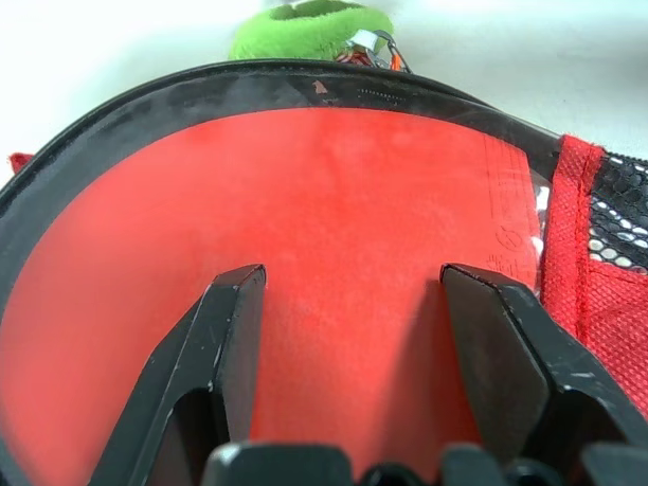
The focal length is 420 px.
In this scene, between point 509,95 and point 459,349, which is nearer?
point 459,349

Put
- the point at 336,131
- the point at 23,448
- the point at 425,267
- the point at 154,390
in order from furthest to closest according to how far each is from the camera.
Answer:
the point at 336,131
the point at 425,267
the point at 23,448
the point at 154,390

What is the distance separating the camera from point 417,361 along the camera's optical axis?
0.326ft

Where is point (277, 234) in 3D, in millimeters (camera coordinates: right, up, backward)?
(-14, 2, -123)

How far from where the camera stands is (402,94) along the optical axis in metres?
0.156

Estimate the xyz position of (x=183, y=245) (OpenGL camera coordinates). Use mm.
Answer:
(-41, -1, -121)

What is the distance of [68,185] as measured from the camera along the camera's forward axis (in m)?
0.133

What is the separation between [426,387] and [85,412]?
3.05 inches

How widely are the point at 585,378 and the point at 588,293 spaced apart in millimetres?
54

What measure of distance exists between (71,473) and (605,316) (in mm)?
126

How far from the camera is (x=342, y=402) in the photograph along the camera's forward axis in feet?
0.310

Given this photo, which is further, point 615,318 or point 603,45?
point 603,45

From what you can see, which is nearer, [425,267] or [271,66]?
[425,267]

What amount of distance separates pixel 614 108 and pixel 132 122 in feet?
0.605

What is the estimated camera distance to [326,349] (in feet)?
0.333

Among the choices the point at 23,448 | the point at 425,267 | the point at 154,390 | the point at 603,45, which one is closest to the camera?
the point at 154,390

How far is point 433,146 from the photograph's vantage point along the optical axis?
14.3 cm

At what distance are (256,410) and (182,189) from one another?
0.247 ft

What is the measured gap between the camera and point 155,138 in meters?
0.149

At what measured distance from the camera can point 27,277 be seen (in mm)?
114

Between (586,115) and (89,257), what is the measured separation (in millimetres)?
183

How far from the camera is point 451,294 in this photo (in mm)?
104

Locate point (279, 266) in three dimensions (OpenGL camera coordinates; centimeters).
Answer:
(-1.3, -0.6, -11.6)
